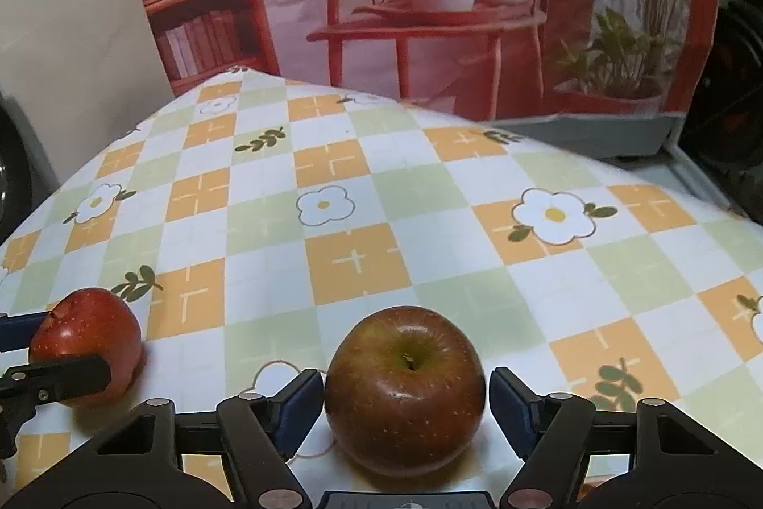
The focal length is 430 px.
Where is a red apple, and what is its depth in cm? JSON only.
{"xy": [405, 385], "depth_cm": 12.9}
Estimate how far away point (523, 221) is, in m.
0.267
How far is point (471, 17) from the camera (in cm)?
68.0
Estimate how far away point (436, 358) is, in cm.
13.4
